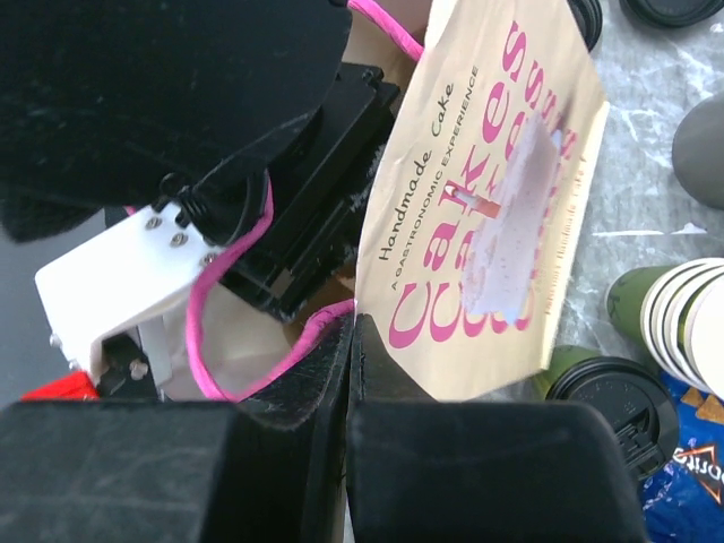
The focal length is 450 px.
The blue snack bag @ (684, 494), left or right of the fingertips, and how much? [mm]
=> right by 254 mm
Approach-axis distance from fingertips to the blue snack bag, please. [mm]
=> around 7 mm
